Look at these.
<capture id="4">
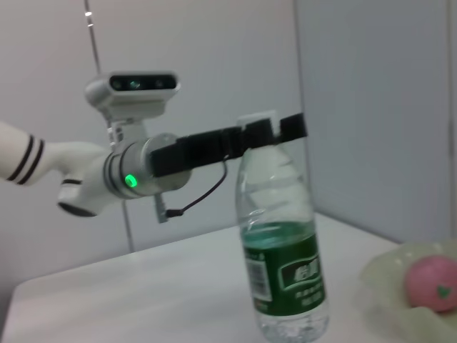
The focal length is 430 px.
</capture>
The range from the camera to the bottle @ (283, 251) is 14in.
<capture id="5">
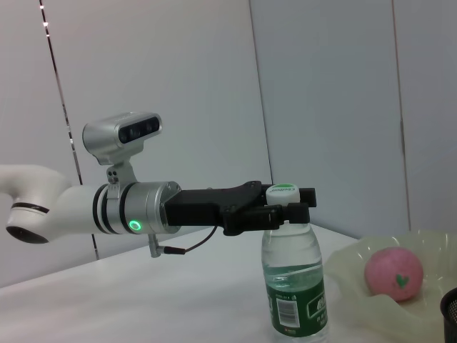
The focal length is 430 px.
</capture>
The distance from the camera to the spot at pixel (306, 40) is 30in.
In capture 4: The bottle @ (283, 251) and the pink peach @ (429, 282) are 9in apart.
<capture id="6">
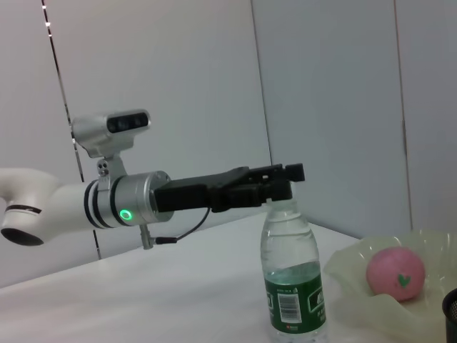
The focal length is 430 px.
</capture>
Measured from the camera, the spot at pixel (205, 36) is 35in away.
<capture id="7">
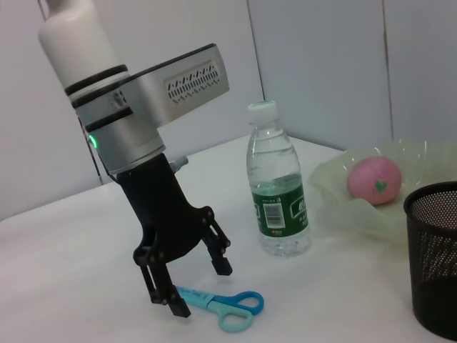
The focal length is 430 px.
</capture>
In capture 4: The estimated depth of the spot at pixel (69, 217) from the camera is 32in.
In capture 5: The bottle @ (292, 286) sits 17in from the camera.
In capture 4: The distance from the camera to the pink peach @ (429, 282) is 19in.
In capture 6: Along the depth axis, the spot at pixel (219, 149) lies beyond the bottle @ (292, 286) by 20in.
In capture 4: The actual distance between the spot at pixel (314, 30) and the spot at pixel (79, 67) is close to 17in.
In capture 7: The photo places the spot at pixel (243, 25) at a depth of 37in.
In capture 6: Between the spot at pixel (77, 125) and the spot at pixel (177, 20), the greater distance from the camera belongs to the spot at pixel (177, 20).
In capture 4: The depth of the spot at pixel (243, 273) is 27in.
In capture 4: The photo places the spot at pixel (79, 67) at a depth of 30in.
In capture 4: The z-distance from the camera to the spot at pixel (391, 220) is 29in.
